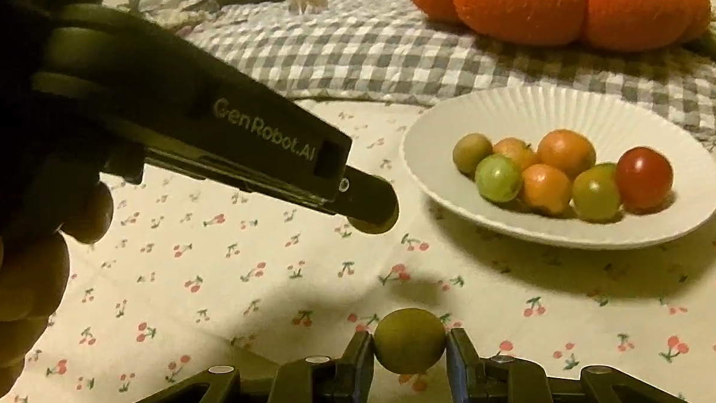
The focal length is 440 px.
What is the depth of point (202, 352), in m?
0.206
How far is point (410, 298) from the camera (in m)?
0.230
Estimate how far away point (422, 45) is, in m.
0.440
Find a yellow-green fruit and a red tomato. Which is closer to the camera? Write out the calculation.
Yellow-green fruit: at (409, 339), depth ≈ 12.8 cm
Red tomato: at (643, 173), depth ≈ 23.4 cm
Comparison: 12.8 < 23.4
Closer to the camera: yellow-green fruit
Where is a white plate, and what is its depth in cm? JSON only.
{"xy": [614, 124], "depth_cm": 32.2}
